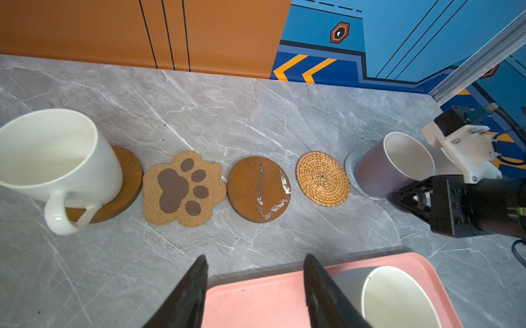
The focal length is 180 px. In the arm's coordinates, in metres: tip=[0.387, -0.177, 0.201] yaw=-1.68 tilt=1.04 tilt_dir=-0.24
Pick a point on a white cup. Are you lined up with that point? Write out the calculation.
White cup: at (51, 158)
Spot straight below the gripper: (223, 278)
Error right in the image: about -0.209 m
Error up in the image: about 0.109 m
Image right, in the arm's axes = (cos(yaw), sin(yaw)) = (cos(-1.68), sin(-1.68)) = (-0.109, -0.994)
Image up, in the arm's axes = (-sin(yaw), cos(yaw)) = (0.994, -0.109)
Move = error right * image right + error up * image up = -0.209 * (-0.109, -0.994) + 0.109 * (0.994, -0.109) = (0.131, 0.196) m
New position = tip + move = (0.387, -0.177) + (0.131, 0.196) = (0.518, 0.019) m
Distance to move = sqrt(0.131^2 + 0.196^2) = 0.236 m
Lined up (within 0.02 m)? 0.236 >= 0.02, so no
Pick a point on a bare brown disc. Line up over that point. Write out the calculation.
Bare brown disc: at (257, 189)
Spot straight below the gripper: (223, 278)
Error right in the image: about 0.044 m
Error up in the image: about 0.120 m
Image right, in the arm's axes = (cos(yaw), sin(yaw)) = (cos(-1.68), sin(-1.68)) = (-0.109, -0.994)
Image up, in the arm's axes = (-sin(yaw), cos(yaw)) = (0.994, -0.109)
Move = error right * image right + error up * image up = 0.044 * (-0.109, -0.994) + 0.120 * (0.994, -0.109) = (0.114, -0.057) m
New position = tip + move = (0.387, -0.177) + (0.114, -0.057) = (0.501, -0.234) m
Distance to move = sqrt(0.114^2 + (-0.057)^2) = 0.127 m
Lined up already (within 0.02 m)? 0.127 >= 0.02, so no
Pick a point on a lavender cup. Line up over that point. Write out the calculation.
Lavender cup: at (378, 175)
Spot straight below the gripper: (223, 278)
Error right in the image: about 0.249 m
Error up in the image: about 0.141 m
Image right, in the arm's axes = (cos(yaw), sin(yaw)) = (cos(-1.68), sin(-1.68)) = (-0.109, -0.994)
Image up, in the arm's axes = (-sin(yaw), cos(yaw)) = (0.994, -0.109)
Move = error right * image right + error up * image up = 0.249 * (-0.109, -0.994) + 0.141 * (0.994, -0.109) = (0.113, -0.263) m
New position = tip + move = (0.387, -0.177) + (0.113, -0.263) = (0.500, -0.440) m
Distance to move = sqrt(0.113^2 + (-0.263)^2) = 0.286 m
Lined up already (within 0.02 m)? 0.286 >= 0.02, so no
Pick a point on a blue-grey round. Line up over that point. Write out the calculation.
Blue-grey round: at (351, 167)
Spot straight below the gripper: (223, 278)
Error right in the image: about 0.243 m
Error up in the image: about 0.183 m
Image right, in the arm's axes = (cos(yaw), sin(yaw)) = (cos(-1.68), sin(-1.68)) = (-0.109, -0.994)
Image up, in the arm's axes = (-sin(yaw), cos(yaw)) = (0.994, -0.109)
Move = error right * image right + error up * image up = 0.243 * (-0.109, -0.994) + 0.183 * (0.994, -0.109) = (0.155, -0.261) m
New position = tip + move = (0.387, -0.177) + (0.155, -0.261) = (0.542, -0.438) m
Distance to move = sqrt(0.155^2 + (-0.261)^2) = 0.304 m
Lined up already (within 0.02 m)? 0.304 >= 0.02, so no
